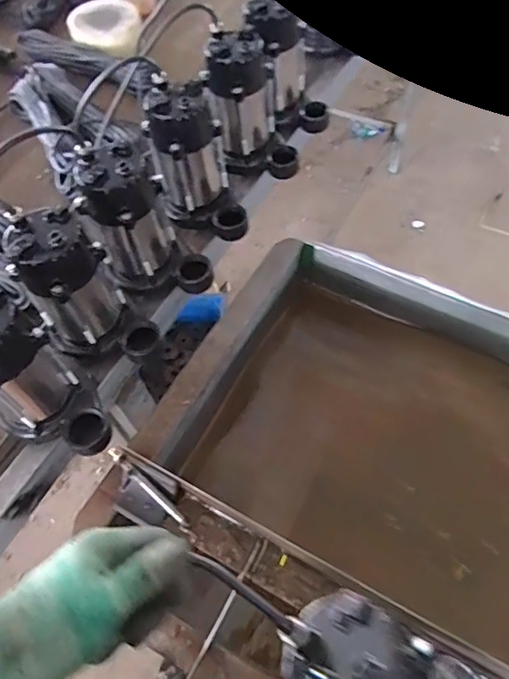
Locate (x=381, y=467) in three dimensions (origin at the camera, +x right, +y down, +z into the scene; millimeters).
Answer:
(199, 201, 819)

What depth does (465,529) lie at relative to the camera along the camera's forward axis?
0.770 meters

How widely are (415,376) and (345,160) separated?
139.0cm

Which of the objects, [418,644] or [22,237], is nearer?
[418,644]

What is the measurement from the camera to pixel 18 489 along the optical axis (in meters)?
0.636

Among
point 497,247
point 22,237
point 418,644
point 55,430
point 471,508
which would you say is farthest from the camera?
point 497,247

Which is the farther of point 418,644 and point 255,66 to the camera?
point 255,66

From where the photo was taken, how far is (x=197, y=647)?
1.769 feet

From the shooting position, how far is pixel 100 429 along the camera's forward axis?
63.4 centimetres

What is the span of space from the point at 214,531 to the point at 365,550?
28.9 centimetres

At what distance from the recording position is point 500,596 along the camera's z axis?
0.698 m

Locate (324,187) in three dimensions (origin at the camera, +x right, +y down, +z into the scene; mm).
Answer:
(263, -569, 1957)

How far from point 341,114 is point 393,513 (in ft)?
5.539

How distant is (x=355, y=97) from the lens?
217.0 cm

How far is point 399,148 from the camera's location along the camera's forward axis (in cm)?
185.0

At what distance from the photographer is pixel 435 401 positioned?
0.827 m

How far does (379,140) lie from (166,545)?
6.420 ft

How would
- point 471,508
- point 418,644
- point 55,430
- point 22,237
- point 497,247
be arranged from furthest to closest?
point 497,247 > point 471,508 > point 55,430 > point 22,237 > point 418,644

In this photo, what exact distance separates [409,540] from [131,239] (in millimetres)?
592

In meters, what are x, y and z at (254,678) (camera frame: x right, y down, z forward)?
(0.000, 0.345, 0.531)

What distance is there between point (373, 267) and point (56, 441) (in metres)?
0.536

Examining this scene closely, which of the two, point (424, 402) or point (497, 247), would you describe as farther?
point (497, 247)

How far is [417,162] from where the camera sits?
194.1cm
